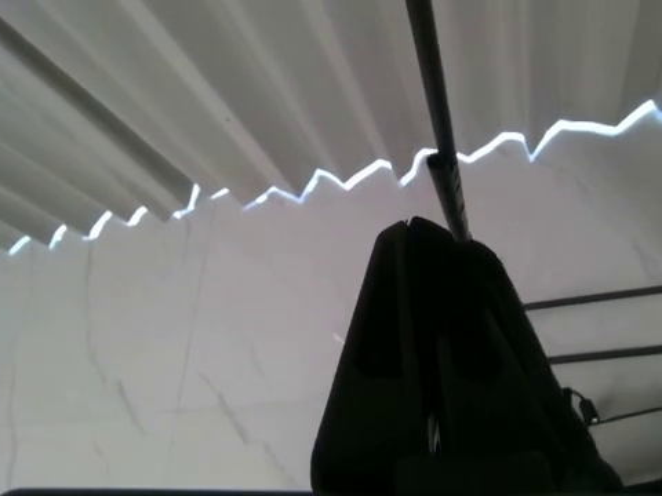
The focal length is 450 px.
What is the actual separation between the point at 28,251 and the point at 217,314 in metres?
0.912

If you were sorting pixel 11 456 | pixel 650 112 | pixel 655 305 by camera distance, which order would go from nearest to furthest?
1. pixel 655 305
2. pixel 650 112
3. pixel 11 456

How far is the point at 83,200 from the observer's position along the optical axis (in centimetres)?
161.7

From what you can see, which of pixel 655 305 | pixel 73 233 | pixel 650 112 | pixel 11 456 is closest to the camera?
pixel 655 305

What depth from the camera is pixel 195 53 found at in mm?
1074

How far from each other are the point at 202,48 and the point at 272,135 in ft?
1.041

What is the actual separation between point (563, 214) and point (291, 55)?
2.662 ft

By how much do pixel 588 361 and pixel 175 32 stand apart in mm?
1205

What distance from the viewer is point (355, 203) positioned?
139.7 cm

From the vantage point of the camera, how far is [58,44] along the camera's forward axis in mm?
1071

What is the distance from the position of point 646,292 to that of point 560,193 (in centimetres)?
33.6

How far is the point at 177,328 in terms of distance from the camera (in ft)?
4.720

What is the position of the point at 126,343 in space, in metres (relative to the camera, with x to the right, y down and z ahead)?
(-0.649, 0.306, 1.487)

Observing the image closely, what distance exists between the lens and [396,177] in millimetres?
1375

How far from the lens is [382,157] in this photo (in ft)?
4.543

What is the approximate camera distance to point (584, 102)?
116.1cm

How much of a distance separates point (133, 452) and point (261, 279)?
0.610m

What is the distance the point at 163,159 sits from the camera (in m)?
1.507

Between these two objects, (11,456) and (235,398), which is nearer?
(235,398)

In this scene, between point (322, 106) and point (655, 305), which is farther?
point (322, 106)

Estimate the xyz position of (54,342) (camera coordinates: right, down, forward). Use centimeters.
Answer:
(-92.8, 31.9, 159.0)

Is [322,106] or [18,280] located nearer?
[322,106]

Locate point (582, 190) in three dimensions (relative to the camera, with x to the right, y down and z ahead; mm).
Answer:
(687, -157, 1161)
